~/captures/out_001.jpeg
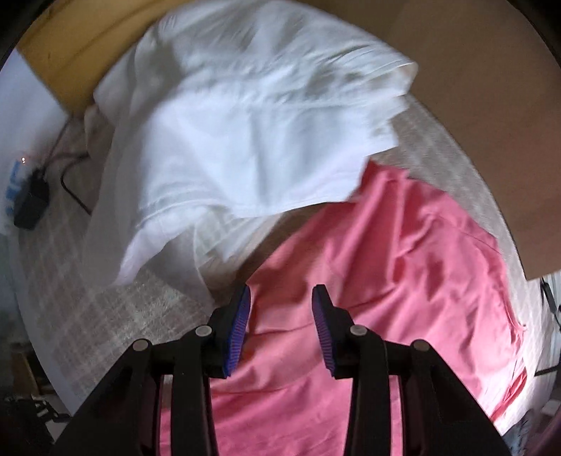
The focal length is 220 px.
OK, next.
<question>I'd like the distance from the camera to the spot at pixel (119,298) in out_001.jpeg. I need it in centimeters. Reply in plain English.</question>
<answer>It's roughly 13.2 cm from the lens.</answer>
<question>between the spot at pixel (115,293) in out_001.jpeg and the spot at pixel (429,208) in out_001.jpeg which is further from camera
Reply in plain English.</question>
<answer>The spot at pixel (429,208) in out_001.jpeg is the farther one.</answer>
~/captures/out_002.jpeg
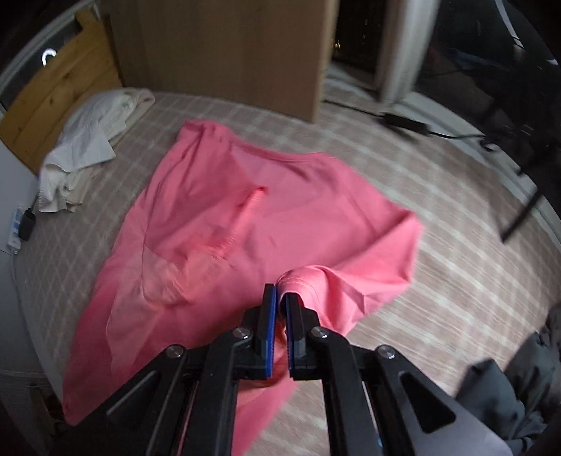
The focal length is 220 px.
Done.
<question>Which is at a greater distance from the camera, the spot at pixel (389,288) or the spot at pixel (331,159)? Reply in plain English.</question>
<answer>That would be the spot at pixel (331,159).</answer>
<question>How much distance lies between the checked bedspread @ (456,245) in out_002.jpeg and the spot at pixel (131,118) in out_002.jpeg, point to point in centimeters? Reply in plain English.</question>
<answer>Straight line: 57.2 cm.</answer>
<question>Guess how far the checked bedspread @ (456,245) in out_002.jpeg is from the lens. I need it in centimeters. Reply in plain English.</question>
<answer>Estimated at 19.5 cm.</answer>
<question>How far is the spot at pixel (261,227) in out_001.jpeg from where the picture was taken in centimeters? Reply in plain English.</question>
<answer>Close to 13.8 cm.</answer>
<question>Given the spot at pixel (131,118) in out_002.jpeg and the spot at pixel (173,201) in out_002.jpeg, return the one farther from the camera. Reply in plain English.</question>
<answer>I think the spot at pixel (131,118) in out_002.jpeg.</answer>
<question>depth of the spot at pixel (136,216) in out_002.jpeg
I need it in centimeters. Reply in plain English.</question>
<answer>22.0 cm or so.</answer>
